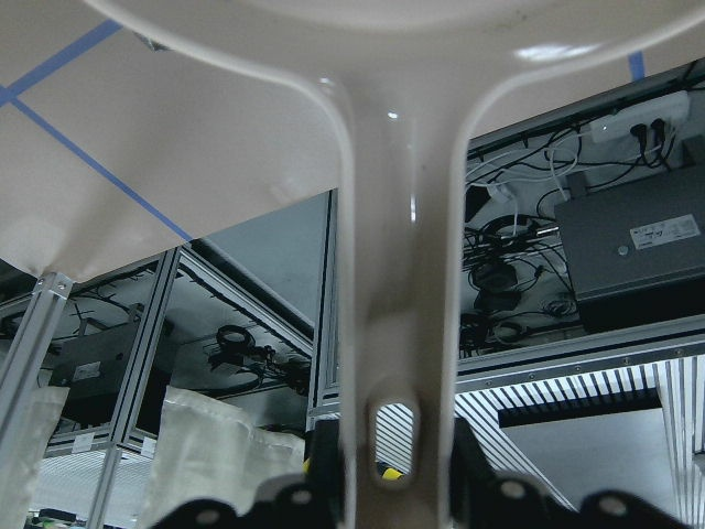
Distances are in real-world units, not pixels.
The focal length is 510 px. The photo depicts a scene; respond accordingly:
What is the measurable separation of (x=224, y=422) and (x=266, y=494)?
169.8 centimetres

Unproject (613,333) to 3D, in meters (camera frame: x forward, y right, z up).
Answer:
(0.890, 0.451, -0.117)

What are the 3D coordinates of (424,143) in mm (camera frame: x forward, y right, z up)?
(120, 17, 29)

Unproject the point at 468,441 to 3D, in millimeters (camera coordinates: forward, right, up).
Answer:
(139, 31, -48)

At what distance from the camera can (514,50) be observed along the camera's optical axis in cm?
12.8

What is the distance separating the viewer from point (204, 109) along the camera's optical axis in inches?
17.47

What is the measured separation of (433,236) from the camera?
12.3 cm

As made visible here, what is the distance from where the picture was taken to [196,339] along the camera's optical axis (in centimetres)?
227.7

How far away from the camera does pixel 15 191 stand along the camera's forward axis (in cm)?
53.3

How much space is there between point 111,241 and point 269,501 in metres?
0.56

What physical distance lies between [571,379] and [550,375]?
37mm

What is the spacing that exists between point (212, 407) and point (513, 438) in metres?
0.99

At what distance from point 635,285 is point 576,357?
15.81 inches

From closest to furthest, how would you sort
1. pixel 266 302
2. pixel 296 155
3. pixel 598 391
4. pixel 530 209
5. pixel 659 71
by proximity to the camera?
1. pixel 659 71
2. pixel 296 155
3. pixel 598 391
4. pixel 530 209
5. pixel 266 302

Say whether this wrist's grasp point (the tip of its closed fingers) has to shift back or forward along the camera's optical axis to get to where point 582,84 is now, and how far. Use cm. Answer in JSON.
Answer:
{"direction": "forward", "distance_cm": 24.7}

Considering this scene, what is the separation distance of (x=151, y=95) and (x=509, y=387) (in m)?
0.78

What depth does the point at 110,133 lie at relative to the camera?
0.47 meters

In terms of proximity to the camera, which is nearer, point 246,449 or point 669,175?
point 669,175

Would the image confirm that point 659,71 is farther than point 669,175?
No

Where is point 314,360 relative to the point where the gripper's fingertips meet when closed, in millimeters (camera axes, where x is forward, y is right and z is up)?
(1018, -103, -160)

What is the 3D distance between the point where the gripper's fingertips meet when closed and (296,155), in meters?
0.37

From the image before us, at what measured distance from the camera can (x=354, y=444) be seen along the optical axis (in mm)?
139

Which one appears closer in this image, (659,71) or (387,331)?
(387,331)

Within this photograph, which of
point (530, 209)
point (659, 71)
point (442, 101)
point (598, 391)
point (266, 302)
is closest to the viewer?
point (442, 101)

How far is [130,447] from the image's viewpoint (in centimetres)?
139.2

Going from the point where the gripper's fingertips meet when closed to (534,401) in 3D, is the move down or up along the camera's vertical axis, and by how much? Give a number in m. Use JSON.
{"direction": "down", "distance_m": 0.207}

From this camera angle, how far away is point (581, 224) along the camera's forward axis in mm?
1343
